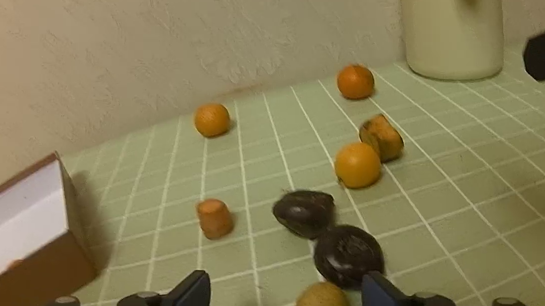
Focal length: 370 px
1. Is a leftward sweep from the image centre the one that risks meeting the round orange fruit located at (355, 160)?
No.
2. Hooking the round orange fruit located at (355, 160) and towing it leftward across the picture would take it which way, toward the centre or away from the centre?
Toward the centre.
